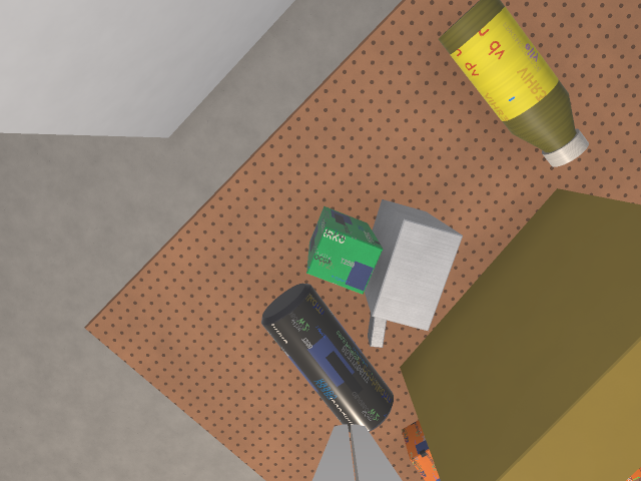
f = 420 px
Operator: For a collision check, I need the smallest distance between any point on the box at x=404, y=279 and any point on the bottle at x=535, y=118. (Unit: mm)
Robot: About 89 millimetres
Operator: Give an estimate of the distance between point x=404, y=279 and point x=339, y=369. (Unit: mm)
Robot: About 112 millimetres
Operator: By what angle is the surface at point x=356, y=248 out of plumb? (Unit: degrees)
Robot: About 90°
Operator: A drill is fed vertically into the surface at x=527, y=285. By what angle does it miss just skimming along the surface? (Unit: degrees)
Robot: About 0°
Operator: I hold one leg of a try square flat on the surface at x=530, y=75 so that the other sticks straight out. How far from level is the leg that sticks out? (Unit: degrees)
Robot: About 87°
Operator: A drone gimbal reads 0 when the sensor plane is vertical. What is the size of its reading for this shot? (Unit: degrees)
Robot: About 77°
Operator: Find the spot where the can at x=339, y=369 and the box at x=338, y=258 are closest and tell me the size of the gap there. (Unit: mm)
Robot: About 30 millimetres
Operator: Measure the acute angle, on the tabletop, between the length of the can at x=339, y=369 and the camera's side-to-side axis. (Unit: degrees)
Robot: About 54°
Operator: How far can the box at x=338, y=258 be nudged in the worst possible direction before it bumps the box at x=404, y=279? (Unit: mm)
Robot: About 6 millimetres
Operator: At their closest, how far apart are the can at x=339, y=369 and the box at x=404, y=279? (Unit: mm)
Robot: About 36 millimetres
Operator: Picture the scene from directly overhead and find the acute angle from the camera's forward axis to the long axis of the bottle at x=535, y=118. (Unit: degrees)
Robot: About 41°
